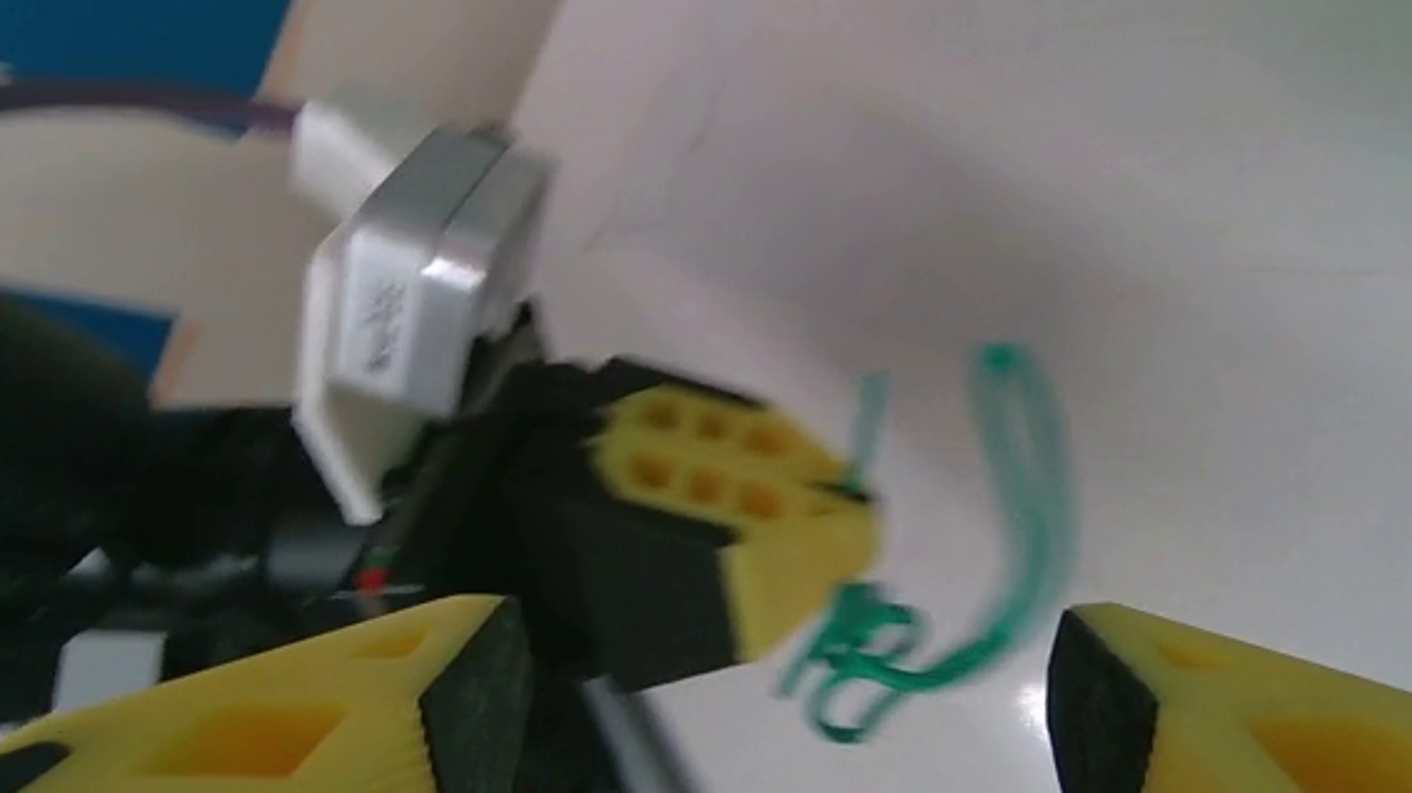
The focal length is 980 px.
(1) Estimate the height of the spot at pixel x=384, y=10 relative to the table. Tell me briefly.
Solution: It's 79mm up.
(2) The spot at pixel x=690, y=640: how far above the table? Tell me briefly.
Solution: Its height is 115mm.
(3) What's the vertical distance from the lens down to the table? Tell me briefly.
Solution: The camera is at 251mm.
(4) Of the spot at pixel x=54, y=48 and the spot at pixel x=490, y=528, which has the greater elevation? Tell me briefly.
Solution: It's the spot at pixel x=54, y=48.
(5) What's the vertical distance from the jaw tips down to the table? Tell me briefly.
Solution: The drop is 182mm.
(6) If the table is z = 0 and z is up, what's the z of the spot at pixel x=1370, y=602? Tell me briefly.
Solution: Its height is 0mm.
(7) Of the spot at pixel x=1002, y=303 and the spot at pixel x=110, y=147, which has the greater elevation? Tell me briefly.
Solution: It's the spot at pixel x=110, y=147.
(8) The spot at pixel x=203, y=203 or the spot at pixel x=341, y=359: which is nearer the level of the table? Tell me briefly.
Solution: It's the spot at pixel x=203, y=203.
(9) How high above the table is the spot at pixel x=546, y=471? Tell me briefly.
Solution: It's 147mm up.
